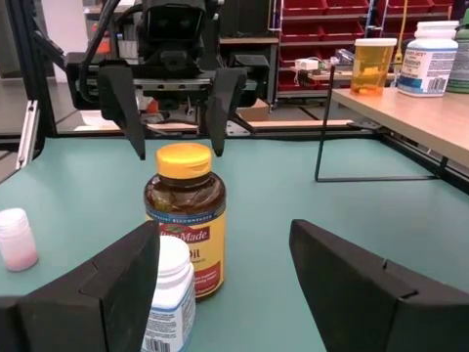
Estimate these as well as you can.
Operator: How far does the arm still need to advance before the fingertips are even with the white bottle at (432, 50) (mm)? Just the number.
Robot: 277
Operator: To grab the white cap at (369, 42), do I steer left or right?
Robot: right
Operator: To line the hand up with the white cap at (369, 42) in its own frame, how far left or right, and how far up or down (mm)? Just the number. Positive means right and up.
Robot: (+202, +76)
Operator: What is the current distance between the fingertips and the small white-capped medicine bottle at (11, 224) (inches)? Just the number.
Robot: 11.3
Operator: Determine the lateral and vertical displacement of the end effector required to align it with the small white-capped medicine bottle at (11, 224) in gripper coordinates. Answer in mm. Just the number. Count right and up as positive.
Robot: (-196, -100)
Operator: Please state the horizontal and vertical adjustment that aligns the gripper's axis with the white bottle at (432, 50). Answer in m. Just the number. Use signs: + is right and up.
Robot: (+0.253, +0.066)
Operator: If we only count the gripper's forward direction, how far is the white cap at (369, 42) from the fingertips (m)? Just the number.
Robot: 0.317
